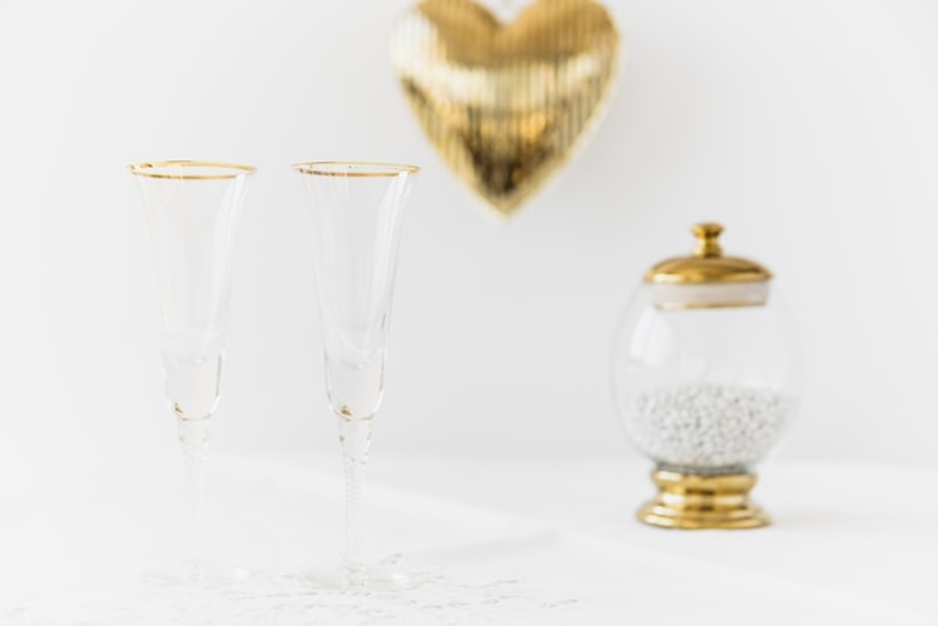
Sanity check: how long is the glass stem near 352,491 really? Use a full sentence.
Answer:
A ruler laid along the glass stem near 352,491 would read about 0.09 meters.
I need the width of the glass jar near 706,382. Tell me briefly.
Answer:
The glass jar near 706,382 has a width of 0.12 meters.
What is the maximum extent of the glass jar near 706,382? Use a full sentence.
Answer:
The real-world length of the glass jar near 706,382 comes to approximately 0.20 meters.
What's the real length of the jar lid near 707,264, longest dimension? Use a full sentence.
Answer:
In real life, the jar lid near 707,264 is about 0.08 meters long.
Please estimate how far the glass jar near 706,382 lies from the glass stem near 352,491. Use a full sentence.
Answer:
The glass jar near 706,382 and the glass stem near 352,491 sit about 0.31 meters from each other.
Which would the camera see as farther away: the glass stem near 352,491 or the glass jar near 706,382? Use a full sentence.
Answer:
Between the glass jar near 706,382 and the glass stem near 352,491, the one that lies farther from the camera is the glass jar.
